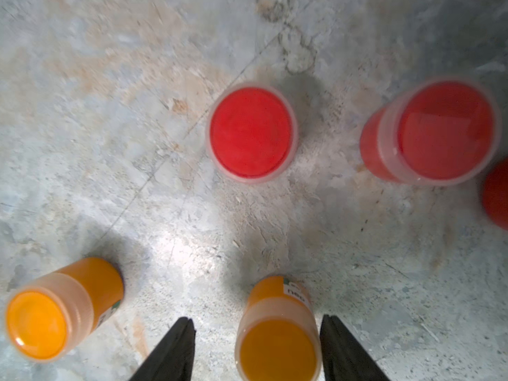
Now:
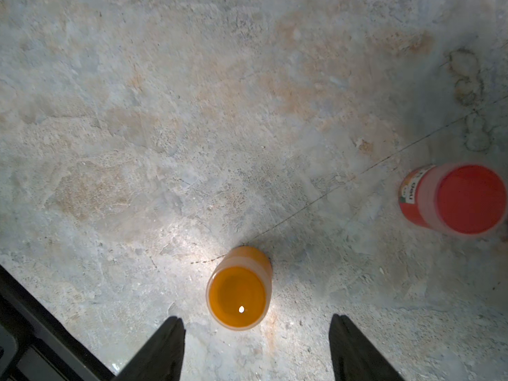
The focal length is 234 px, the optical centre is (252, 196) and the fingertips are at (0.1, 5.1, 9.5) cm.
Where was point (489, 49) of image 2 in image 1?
out of view
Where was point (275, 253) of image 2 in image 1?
[120, 256]
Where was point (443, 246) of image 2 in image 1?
[293, 196]
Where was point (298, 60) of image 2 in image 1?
[79, 27]
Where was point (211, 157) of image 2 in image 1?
[24, 169]
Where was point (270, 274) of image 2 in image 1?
[120, 282]
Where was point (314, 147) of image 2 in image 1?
[125, 124]
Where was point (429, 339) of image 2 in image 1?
[307, 307]
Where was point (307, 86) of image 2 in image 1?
[97, 55]
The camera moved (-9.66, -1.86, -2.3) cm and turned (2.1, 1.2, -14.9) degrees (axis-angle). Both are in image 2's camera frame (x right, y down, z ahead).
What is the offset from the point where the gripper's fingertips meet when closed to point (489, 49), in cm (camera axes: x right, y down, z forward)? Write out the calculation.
In image 1: out of view, so can't triangulate
Estimated depth ≈ 13.3 cm
Right of the camera ≈ 13.6 cm
Down from the camera ≈ -7.9 cm
From the fingertips = (right, down, depth) − fingertips = (13.6, -7.9, 13.3) − (0.1, 5.1, 9.5) = (13.5, -13.0, 3.8) cm
Between the fingers? no
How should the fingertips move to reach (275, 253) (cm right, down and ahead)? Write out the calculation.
In image 1: (120, 256)
Lens distortion: small
Without the rotation = (120, 256) rotated by (-2.1, -1.2, 14.9) degrees = (100, 228)
Parallax in x = 100 − 275 = -175 px
Pixels from centre = 100 − 252 = -152 px
Depth = (focal length × move right − pixels from centre × move ahead) / parallax = (234 × (-9.66) − (-152) × (-2.3)) / (-175) = (-2260.44 − 349.6) / (-175) = -2610.04 / (-175) = 14.9 cm
Right of the camera ≈ 1.5 cm
Down from the camera ≈ 3.4 cm
From the fingertips = (right, down, depth) − fingertips = (1.5, 3.4, 14.9) − (0.1, 5.1, 9.5) = (1.4, -1.7, 5.4) cm
Between the fingers? no
